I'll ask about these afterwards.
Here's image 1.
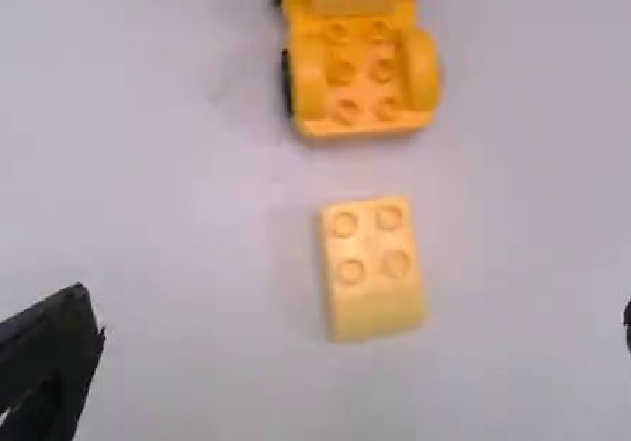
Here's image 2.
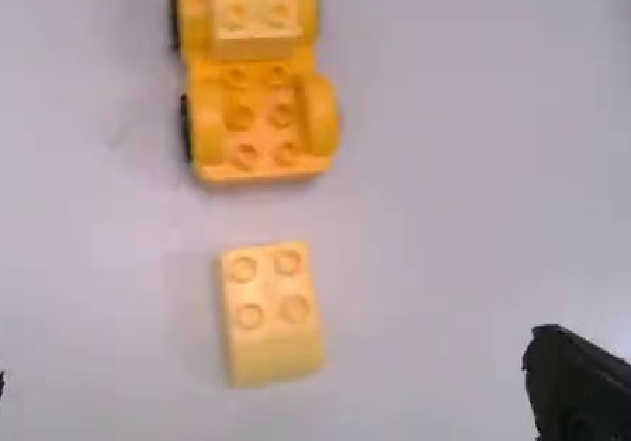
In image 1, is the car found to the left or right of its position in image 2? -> Right.
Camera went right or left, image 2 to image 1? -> Left.
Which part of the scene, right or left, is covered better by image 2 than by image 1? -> Right.
